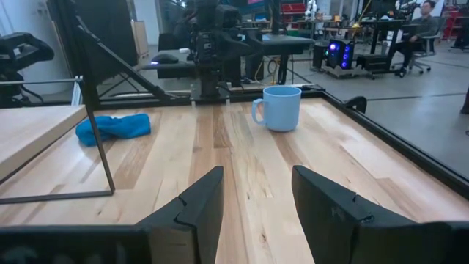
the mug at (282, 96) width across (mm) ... 109
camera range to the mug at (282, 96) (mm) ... 512
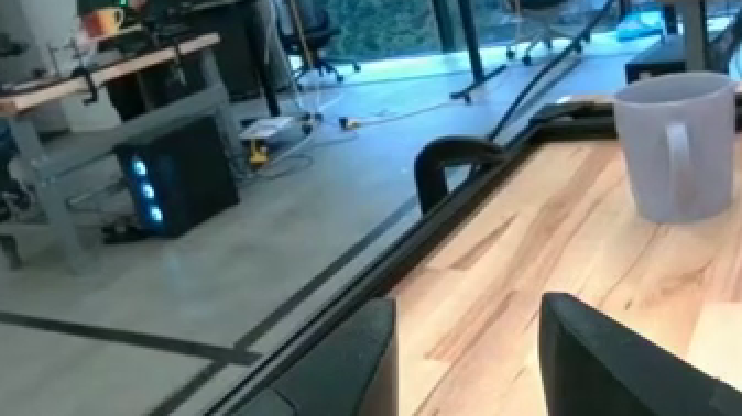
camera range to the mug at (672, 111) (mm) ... 529
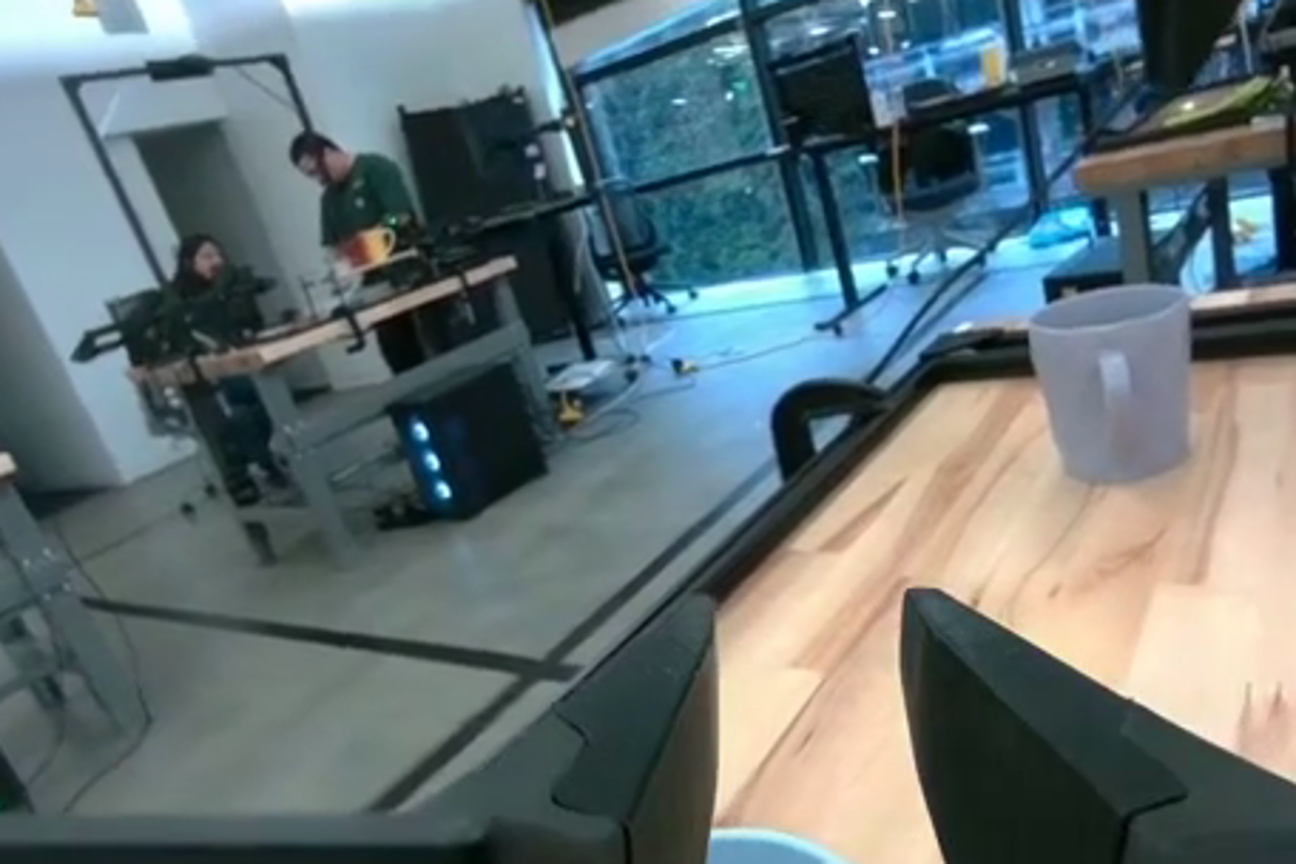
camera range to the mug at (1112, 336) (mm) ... 519
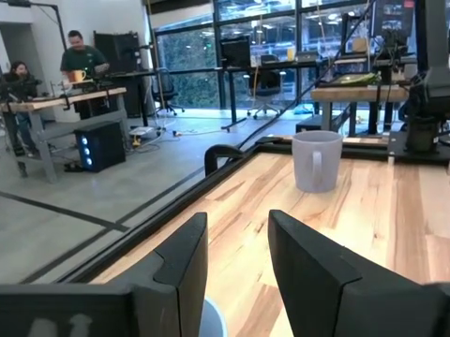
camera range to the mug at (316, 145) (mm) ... 536
